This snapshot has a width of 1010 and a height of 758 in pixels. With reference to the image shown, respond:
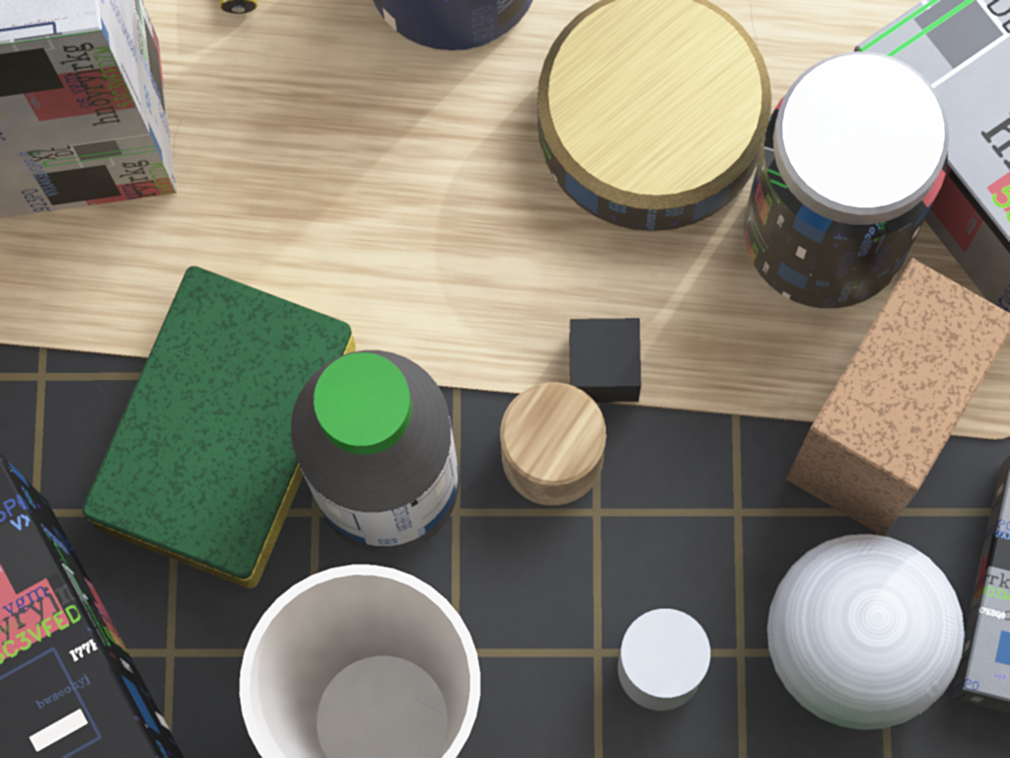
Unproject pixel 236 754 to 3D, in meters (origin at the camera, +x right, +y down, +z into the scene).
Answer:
(-0.095, 0.133, 0.877)

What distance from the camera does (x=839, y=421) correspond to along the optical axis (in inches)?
32.06

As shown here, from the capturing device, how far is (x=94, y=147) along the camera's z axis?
86.6cm

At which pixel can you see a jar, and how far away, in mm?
(845, 179), 804 mm

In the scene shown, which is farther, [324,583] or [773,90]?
[773,90]

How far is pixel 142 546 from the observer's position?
889mm

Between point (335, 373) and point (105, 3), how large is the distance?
0.456ft

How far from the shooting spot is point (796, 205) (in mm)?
821

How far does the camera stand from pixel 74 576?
842 millimetres

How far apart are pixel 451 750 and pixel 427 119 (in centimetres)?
27.0

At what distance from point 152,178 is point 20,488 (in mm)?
140

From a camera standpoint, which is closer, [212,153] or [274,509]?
[274,509]

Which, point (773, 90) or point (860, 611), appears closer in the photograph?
point (860, 611)

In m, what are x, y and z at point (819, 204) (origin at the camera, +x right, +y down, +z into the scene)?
(0.102, -0.057, 0.807)

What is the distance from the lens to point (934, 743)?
875 millimetres

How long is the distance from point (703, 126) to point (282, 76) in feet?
0.536

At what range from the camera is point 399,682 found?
2.883ft

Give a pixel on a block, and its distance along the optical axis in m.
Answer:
(606, 358), 0.882 m

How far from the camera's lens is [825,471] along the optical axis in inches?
33.60
